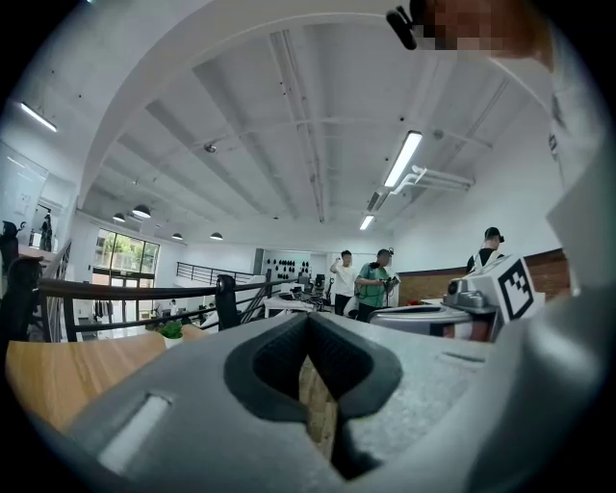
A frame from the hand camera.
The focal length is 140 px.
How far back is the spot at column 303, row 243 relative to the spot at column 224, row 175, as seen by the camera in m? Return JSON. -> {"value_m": 2.5}
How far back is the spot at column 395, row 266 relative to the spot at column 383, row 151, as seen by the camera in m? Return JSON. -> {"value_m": 3.0}
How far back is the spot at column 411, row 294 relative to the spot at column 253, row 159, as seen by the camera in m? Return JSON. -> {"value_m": 1.4}
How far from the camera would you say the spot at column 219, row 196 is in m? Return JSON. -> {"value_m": 4.9}
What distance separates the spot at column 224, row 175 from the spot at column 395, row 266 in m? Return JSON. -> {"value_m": 6.7}
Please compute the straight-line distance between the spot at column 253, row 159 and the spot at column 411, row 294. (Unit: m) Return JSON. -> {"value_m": 6.1}
